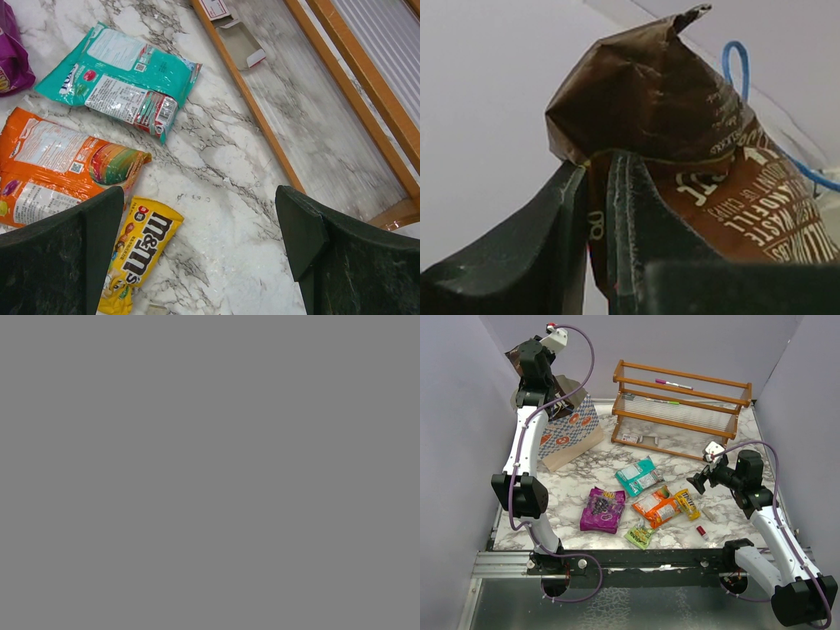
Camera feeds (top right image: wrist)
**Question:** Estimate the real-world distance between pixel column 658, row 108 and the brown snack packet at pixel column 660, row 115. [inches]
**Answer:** Straight line: 0.1 in.

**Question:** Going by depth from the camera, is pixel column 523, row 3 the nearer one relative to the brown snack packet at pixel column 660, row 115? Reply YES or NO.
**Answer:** NO

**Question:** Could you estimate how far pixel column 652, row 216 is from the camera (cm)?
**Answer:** Approximately 9.8 cm.

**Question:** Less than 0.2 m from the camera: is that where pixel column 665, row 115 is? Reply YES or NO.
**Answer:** YES

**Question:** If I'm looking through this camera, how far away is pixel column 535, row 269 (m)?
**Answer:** Roughly 0.074 m from the viewpoint.

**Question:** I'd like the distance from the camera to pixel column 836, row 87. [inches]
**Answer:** It's about 20.2 in away.

